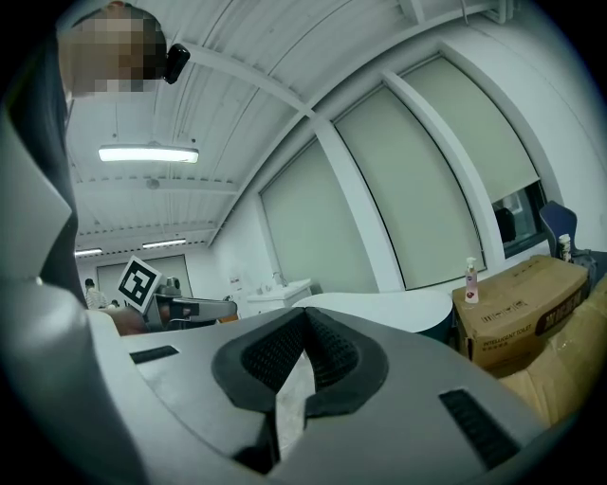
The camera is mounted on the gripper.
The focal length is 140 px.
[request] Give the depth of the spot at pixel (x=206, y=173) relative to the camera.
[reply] 2079mm
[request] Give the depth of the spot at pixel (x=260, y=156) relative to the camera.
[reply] 1991mm
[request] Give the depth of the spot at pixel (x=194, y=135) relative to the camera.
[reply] 1334mm
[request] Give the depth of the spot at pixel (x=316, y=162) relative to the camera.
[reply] 1761mm
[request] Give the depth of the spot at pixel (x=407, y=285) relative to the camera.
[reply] 1174mm
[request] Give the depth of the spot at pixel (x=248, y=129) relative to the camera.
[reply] 1603mm
